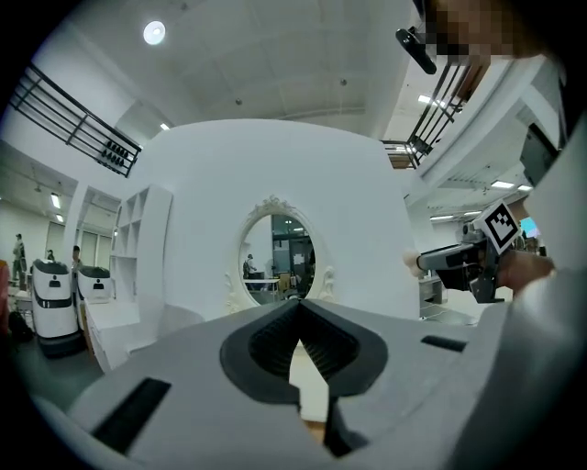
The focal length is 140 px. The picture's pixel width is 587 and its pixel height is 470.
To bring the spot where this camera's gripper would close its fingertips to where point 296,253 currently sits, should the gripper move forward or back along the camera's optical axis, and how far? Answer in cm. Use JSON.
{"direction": "forward", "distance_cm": 66.9}

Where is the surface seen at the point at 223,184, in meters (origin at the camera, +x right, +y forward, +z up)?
(-0.560, 0.969, 0.365)

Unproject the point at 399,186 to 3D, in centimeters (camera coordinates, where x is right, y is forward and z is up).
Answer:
(68.0, 76.3, 29.8)

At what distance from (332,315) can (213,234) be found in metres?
1.007

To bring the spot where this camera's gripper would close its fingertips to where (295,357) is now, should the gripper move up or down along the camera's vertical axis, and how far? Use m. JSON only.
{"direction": "down", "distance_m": 0.542}

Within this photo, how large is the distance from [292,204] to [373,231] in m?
0.503

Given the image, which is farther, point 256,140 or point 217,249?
point 256,140

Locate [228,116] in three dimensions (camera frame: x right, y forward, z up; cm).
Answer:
(-231.7, 367.8, 401.8)

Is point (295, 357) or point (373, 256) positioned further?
point (373, 256)

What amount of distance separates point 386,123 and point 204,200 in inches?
207.41

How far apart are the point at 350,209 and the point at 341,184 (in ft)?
0.587

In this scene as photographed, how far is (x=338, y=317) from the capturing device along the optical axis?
0.077 meters

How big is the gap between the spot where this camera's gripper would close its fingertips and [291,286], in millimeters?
684

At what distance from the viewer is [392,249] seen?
693 millimetres

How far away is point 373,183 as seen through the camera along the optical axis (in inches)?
31.16

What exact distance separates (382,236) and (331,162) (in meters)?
0.579

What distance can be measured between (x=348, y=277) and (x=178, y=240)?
1287 millimetres

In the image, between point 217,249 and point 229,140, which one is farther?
point 229,140

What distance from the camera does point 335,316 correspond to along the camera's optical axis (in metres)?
0.079

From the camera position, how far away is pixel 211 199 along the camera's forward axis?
3.145ft

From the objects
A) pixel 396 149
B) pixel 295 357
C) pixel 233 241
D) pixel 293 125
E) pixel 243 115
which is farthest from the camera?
pixel 243 115

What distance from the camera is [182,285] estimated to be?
0.848m

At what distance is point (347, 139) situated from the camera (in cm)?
89.8

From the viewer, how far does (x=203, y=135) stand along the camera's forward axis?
1220 millimetres

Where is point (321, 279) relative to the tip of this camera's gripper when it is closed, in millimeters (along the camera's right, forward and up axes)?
(123, 571, -189)

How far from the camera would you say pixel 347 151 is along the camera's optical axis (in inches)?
34.21

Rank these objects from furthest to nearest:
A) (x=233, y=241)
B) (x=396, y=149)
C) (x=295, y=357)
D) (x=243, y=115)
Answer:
(x=243, y=115)
(x=396, y=149)
(x=233, y=241)
(x=295, y=357)
